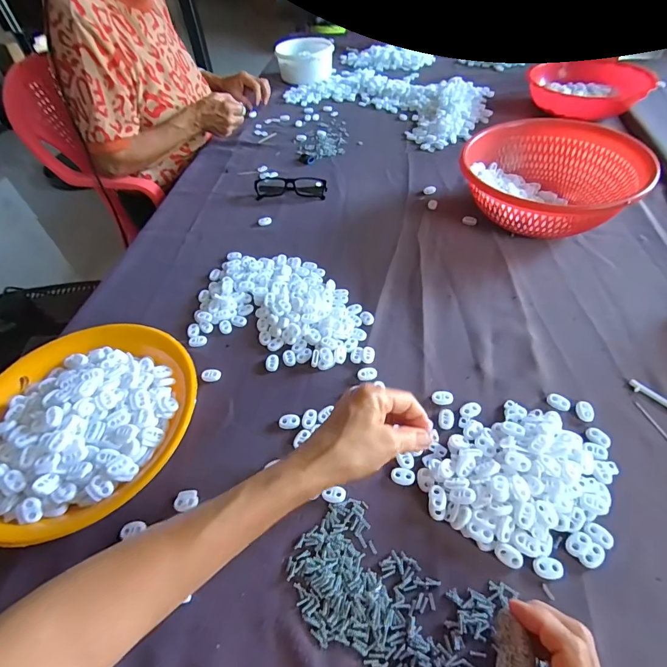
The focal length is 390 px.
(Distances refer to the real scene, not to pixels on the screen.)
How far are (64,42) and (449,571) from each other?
0.971 metres

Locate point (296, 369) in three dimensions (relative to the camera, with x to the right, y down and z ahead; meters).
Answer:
(-0.045, 0.044, 0.474)

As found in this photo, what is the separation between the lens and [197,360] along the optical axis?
487mm

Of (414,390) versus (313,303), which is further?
(313,303)

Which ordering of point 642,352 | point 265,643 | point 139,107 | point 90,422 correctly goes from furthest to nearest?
point 139,107 > point 642,352 > point 90,422 > point 265,643

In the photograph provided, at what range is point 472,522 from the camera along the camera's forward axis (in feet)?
1.111

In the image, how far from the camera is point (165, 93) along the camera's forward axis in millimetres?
823

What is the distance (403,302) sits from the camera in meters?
0.533

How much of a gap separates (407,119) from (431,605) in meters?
0.971

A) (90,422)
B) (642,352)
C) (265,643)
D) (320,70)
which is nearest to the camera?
(265,643)

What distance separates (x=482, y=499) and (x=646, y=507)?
0.149 meters

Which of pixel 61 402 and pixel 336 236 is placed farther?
pixel 336 236

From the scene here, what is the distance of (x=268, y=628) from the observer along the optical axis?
0.308 meters

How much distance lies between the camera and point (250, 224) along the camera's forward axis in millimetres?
687

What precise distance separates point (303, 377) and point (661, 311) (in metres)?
0.468

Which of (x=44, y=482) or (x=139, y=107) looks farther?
(x=139, y=107)

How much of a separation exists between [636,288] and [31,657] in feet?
2.314

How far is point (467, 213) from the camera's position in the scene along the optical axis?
0.663 m

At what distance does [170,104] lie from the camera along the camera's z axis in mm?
841

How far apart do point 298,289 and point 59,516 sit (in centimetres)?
35.8

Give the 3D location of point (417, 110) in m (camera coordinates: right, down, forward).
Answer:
(0.206, -0.550, 0.955)

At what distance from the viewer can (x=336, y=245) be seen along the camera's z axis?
2.085ft

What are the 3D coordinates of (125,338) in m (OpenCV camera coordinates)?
(-0.259, 0.006, 0.483)
